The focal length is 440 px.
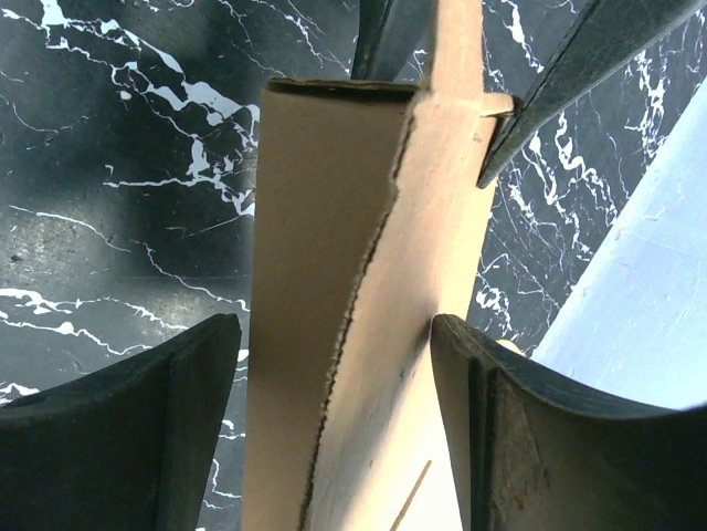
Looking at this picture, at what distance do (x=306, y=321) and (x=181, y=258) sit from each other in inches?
7.20

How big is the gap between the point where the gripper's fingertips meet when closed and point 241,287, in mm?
145

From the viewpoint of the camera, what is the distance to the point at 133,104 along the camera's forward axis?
20.6 centimetres

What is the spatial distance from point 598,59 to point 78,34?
202mm

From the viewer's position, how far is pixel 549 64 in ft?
0.401

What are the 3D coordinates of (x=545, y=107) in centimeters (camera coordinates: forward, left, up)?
(12.7, -5.6, 4.7)

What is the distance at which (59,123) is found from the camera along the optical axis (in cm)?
19.2

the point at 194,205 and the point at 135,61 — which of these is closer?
the point at 135,61

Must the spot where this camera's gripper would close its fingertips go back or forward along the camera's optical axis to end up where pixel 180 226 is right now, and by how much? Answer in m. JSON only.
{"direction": "forward", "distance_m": 0.092}

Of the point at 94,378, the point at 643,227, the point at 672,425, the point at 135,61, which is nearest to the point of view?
the point at 672,425

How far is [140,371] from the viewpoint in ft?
0.292

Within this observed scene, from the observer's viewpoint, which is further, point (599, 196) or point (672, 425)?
point (599, 196)

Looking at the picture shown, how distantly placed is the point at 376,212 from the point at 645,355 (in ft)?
1.917

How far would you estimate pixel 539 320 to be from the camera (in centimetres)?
55.6

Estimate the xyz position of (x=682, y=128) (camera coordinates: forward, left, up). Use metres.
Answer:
(0.585, -0.446, 0.191)

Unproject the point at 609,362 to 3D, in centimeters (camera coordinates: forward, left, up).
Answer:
(54.7, -32.4, -11.7)

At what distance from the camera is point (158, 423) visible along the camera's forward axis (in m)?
0.087

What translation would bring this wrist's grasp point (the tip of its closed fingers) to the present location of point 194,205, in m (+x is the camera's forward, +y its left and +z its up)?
(0.093, 0.081, 0.053)

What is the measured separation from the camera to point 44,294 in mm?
214

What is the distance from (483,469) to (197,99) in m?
0.213

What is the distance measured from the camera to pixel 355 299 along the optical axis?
81 millimetres

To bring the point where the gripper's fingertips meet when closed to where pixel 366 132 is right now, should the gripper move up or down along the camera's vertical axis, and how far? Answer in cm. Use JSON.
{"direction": "up", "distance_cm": 4.0}

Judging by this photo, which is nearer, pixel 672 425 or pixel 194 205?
pixel 672 425

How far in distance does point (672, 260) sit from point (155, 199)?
59.9 centimetres

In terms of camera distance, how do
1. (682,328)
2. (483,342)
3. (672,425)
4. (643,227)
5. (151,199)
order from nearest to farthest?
(672,425) → (483,342) → (151,199) → (682,328) → (643,227)

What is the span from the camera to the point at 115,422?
0.232 ft

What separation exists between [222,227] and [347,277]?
0.630ft
